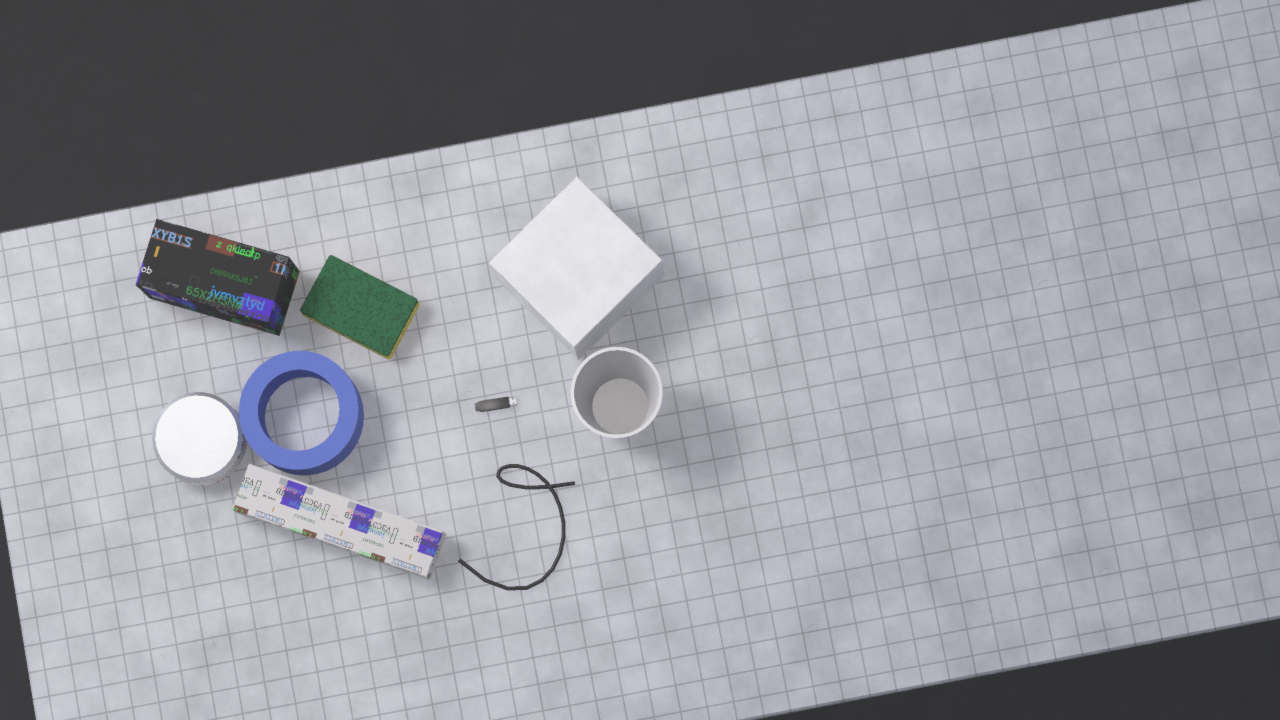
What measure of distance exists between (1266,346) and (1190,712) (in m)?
0.73

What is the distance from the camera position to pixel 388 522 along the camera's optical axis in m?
3.13

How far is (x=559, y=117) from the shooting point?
12.771ft

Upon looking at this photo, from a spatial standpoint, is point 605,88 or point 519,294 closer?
point 519,294

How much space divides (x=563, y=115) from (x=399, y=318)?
2.558 feet

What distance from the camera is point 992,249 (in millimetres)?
3183

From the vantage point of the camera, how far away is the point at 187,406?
3149mm

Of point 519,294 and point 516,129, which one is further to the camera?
point 516,129

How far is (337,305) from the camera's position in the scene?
3168 mm

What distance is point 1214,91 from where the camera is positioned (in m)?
3.20

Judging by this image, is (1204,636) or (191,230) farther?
(1204,636)

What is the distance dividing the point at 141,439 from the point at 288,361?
6.54 inches

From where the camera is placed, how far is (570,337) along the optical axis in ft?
10.17

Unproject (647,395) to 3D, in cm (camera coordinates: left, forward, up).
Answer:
(-0.7, 316.1, -3.3)

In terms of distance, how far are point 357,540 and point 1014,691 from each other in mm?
967

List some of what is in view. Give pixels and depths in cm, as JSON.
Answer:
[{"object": "sponge", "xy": [360, 307], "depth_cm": 316.7}, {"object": "plug", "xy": [495, 404], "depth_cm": 317.0}]

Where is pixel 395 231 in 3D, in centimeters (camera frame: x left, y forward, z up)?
(23.2, 320.3, 12.2)

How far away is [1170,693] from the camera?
377.4 centimetres
